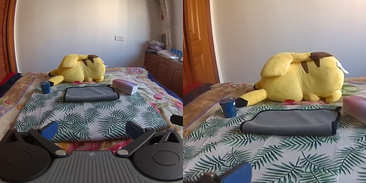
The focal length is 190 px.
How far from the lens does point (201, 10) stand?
1.925 metres

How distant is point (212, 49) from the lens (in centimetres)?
211.7

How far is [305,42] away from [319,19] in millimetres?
263

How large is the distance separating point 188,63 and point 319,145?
99.3 centimetres

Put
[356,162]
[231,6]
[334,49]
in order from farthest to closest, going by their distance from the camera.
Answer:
[231,6]
[334,49]
[356,162]

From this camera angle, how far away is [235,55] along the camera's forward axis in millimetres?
2130

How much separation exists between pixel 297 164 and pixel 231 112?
0.409 meters

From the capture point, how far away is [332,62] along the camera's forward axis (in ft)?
2.668

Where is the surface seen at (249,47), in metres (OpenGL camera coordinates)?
(-0.276, 0.477, -2.036)

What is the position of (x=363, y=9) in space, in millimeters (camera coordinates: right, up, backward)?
(766, 783, -1528)

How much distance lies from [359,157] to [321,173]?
0.107 meters

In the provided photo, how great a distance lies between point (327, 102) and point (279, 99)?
0.708 feet

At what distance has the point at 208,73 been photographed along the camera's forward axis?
207.6cm

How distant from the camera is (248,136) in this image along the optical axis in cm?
57.0

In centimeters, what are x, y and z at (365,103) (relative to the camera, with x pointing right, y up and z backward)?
(27.4, -3.2, -53.6)

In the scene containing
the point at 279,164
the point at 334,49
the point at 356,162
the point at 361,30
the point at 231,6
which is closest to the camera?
the point at 356,162

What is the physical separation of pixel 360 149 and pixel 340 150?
0.170ft

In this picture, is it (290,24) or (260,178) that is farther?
(290,24)

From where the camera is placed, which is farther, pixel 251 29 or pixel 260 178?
pixel 251 29

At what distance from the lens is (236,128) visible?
2.104ft

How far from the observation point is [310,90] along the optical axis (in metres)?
0.843

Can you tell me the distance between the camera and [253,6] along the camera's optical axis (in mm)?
1882

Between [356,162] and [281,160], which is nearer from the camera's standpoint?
[356,162]
